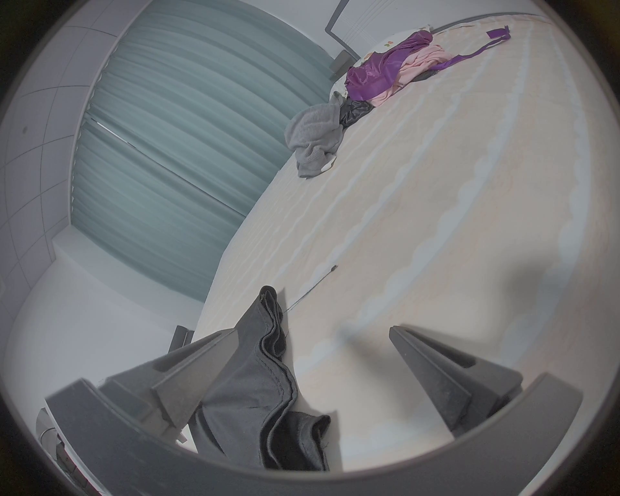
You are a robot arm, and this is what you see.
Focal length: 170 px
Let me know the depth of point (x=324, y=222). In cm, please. 23.0
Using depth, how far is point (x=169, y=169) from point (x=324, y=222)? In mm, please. 1791
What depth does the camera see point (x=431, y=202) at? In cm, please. 11.1
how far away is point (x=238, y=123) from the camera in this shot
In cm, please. 113.7
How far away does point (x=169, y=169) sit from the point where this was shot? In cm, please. 119.1
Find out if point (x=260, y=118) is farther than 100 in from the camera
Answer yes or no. no
